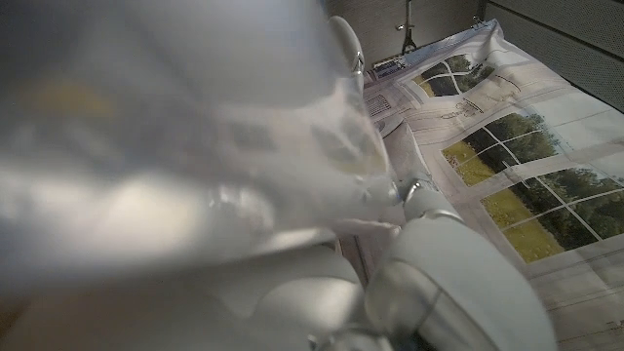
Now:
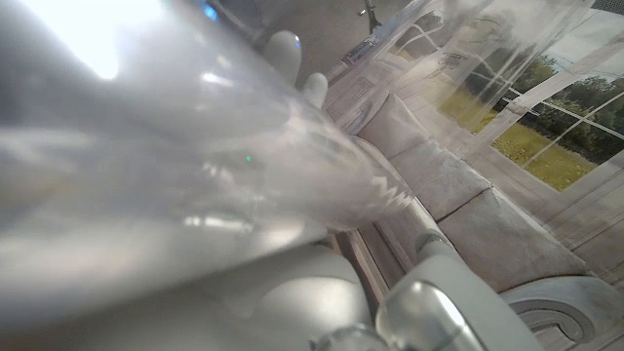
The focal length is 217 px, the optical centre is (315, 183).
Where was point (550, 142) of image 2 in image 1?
[531, 216]
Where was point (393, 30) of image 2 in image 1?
[423, 60]
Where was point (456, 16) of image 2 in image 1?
[484, 67]
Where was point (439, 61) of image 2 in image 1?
[457, 105]
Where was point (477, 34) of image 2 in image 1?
[498, 92]
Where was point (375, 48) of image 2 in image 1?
[402, 71]
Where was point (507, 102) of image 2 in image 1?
[505, 167]
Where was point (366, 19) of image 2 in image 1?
[402, 35]
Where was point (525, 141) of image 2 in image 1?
[510, 208]
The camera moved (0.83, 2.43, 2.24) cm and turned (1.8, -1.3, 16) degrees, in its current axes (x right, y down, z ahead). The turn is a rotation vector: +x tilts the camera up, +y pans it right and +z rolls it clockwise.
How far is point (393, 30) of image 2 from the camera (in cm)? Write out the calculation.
Match in image 1: (423, 60)
Lens distortion: small, but non-square pixels can throw off triangulation
Depth ~ 89.7 cm
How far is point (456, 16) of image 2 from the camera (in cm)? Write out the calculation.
Match in image 1: (484, 67)
Lens distortion: small, but non-square pixels can throw off triangulation
Depth ~ 74.6 cm
